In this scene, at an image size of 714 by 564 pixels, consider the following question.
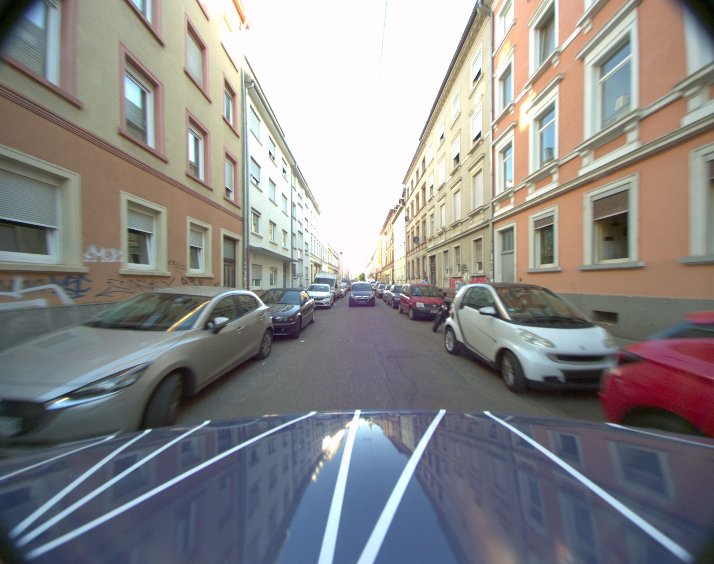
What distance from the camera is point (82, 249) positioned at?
512cm

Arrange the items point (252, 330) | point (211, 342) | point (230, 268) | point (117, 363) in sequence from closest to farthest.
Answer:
point (117, 363) < point (211, 342) < point (252, 330) < point (230, 268)

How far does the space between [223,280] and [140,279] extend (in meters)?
4.46

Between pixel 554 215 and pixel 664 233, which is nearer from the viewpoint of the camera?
pixel 664 233

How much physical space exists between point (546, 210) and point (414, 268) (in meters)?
19.8

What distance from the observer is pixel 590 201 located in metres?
6.71

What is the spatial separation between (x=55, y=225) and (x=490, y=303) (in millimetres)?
8164

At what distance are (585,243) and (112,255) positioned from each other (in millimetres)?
11919

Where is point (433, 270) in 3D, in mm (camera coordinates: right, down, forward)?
(6452, -1236, 21385)

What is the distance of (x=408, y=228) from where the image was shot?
31.6 meters

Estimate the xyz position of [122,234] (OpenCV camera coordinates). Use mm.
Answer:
(-5653, -1210, 6012)

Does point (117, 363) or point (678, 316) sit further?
point (678, 316)

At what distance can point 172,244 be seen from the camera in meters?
7.58

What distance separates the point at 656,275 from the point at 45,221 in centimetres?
1210

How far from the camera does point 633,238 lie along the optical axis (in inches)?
223

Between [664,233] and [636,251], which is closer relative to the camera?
[664,233]

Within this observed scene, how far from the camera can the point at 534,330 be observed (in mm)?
3650

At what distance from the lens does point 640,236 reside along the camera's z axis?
5.52 metres

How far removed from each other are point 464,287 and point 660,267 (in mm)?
8939

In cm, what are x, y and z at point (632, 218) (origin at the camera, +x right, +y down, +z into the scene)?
(620, -149, 567)

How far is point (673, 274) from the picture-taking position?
4.95m

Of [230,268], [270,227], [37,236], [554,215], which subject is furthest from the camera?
[270,227]

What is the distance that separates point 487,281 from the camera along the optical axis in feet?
40.0
